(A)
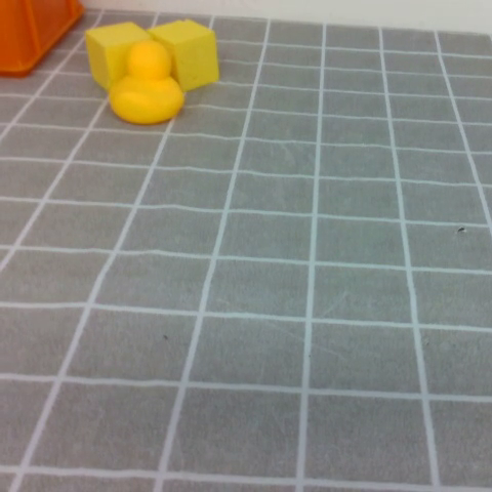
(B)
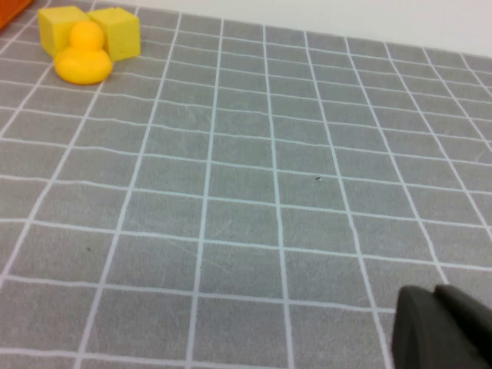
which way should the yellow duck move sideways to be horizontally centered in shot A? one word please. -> right
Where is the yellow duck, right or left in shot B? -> left
